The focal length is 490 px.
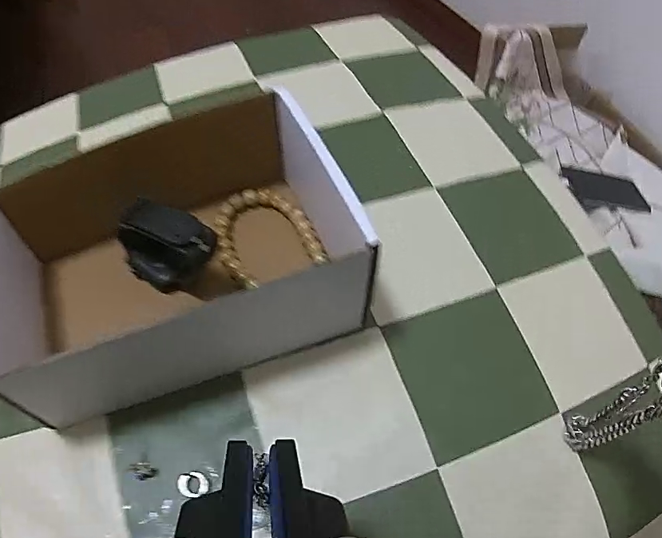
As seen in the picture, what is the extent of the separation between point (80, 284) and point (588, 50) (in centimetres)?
97.6

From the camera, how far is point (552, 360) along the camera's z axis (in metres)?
0.249

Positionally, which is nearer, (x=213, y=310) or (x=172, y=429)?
(x=213, y=310)

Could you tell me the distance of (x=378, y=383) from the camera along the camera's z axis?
0.788ft

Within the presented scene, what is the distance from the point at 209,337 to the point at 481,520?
0.504ft

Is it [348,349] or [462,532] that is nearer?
[462,532]

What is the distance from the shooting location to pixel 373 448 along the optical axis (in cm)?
22.2

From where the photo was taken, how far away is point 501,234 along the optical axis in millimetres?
295

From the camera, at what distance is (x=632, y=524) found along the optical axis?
198mm

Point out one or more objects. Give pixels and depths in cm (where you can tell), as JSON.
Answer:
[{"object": "open white cardboard box", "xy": [172, 343], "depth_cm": 19.5}, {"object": "small ring", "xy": [192, 484]}, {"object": "tiny stud", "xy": [140, 469], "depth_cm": 21.0}, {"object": "green-and-cream checkered table", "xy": [491, 263], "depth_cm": 28.3}, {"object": "thick silver chain", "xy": [616, 414]}, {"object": "gold chain", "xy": [253, 230]}]

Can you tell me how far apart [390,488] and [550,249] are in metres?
0.178

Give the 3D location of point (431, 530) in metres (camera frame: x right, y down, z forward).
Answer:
(0.050, 0.117, 0.200)

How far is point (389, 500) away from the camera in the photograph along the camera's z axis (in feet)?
0.681

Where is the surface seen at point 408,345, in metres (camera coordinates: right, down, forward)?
(0.041, 0.039, 0.252)

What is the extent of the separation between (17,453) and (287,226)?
8.00 inches

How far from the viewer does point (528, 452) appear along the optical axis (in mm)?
221

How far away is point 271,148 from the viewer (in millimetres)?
289

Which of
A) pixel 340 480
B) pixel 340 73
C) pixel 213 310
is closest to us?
pixel 213 310
